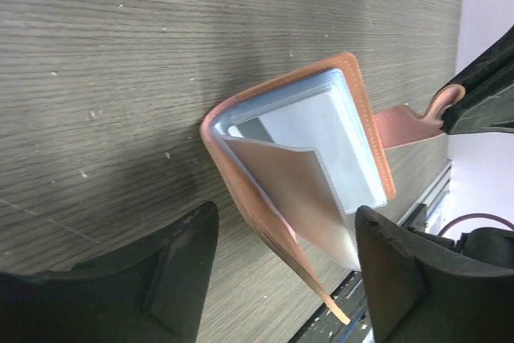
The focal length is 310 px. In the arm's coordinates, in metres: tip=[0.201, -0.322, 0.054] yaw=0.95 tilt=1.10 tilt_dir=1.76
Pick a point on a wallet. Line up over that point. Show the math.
Wallet: pixel (298, 139)
Spot straight below the gripper: (285, 210)
Gap right in the picture: about 0.011 m
Gap up in the picture: about 0.033 m
Picture right, in the arm's axes = (cos(yaw), sin(yaw)) = (cos(0.95), sin(0.95)) = (0.582, 0.813)
Picture up, in the arm's axes = (-sin(yaw), cos(yaw)) = (-0.813, 0.582)
Move = gap right * picture right + gap up * picture up = 0.011 * (0.582, 0.813) + 0.033 * (-0.813, 0.582) = (-0.020, 0.028) m
New position = tip + move = (0.201, -0.322) + (-0.020, 0.028) = (0.181, -0.294) m
Length of the move = sqrt((-0.020)^2 + 0.028^2) = 0.034 m
Lined up already (within 0.02 m)? 0.034 >= 0.02, so no
